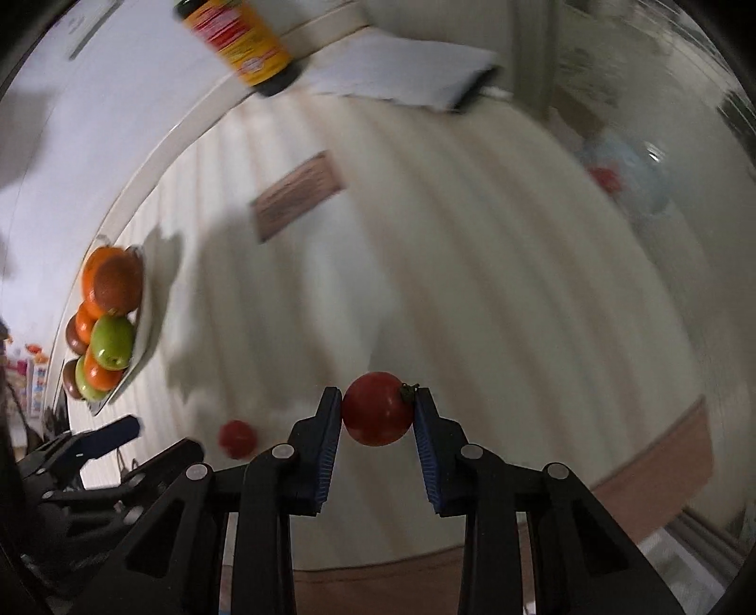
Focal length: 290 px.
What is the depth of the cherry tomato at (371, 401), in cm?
11.7
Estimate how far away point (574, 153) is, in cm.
12.3
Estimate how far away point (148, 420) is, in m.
0.207
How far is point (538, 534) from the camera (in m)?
0.050
